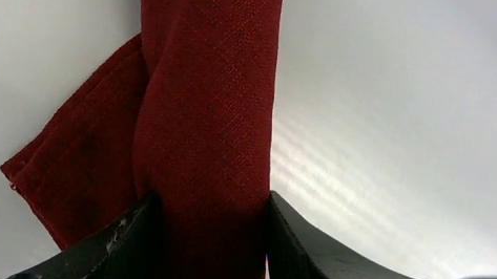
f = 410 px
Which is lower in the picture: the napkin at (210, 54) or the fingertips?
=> the fingertips
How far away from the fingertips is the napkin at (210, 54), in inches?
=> 2.1 inches
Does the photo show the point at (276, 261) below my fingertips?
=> yes
